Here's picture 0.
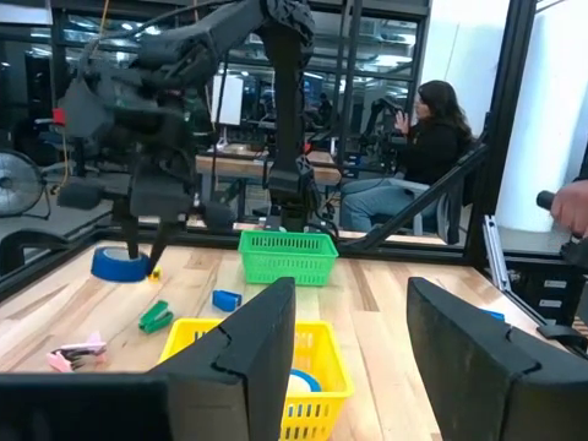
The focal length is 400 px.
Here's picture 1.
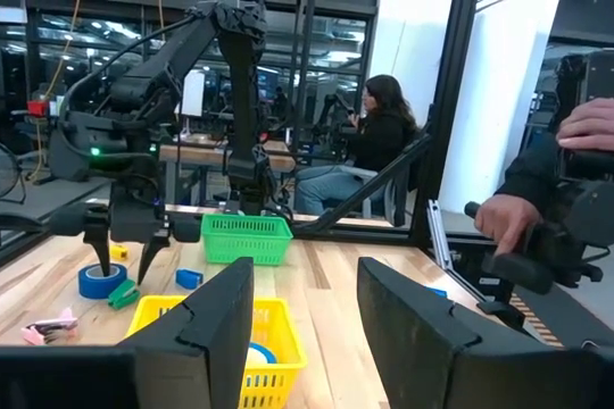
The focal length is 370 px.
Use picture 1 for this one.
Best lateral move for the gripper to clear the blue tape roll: right.
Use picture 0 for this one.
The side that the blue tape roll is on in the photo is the left.
